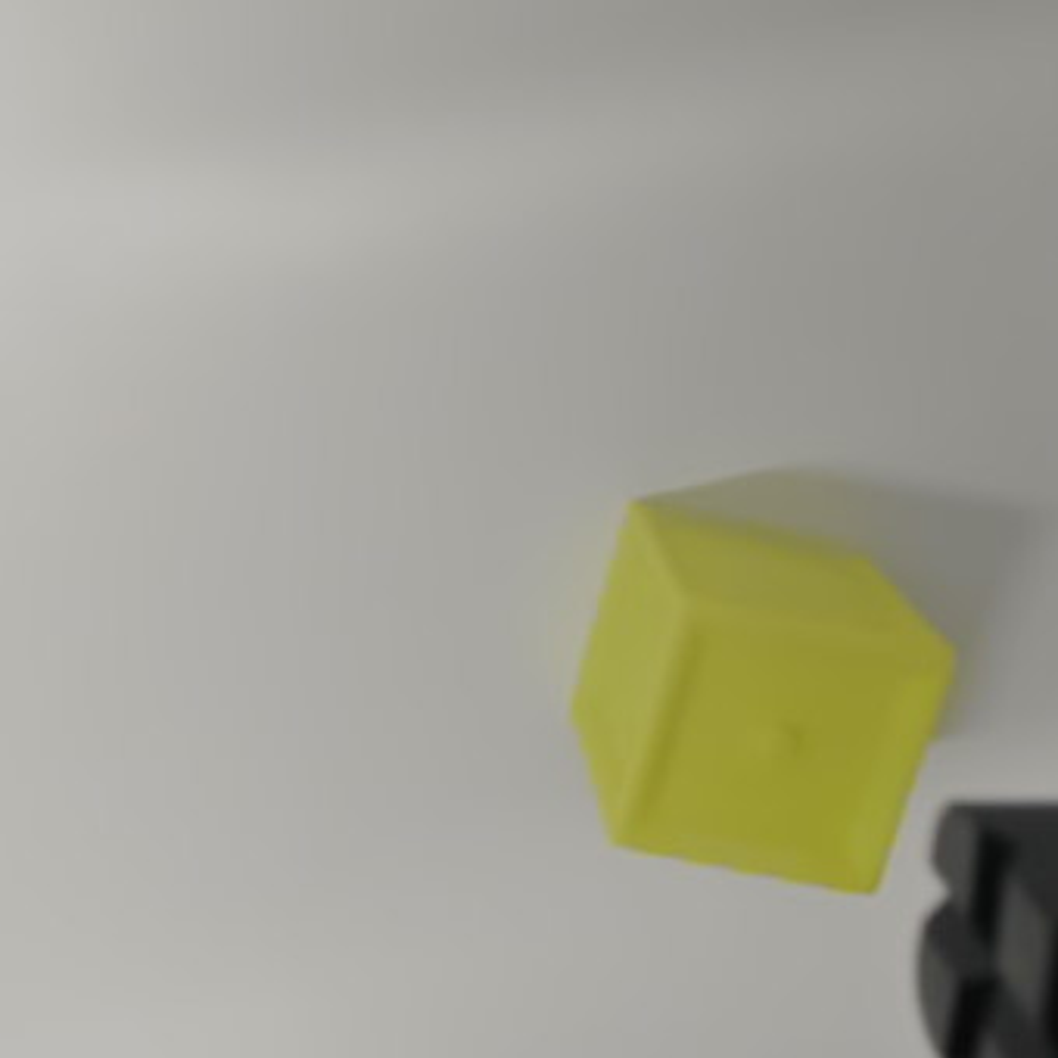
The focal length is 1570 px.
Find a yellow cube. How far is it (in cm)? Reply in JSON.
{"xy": [767, 683], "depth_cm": 29.7}
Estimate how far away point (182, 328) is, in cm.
33.4
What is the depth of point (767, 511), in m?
0.344
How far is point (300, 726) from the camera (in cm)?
36.0
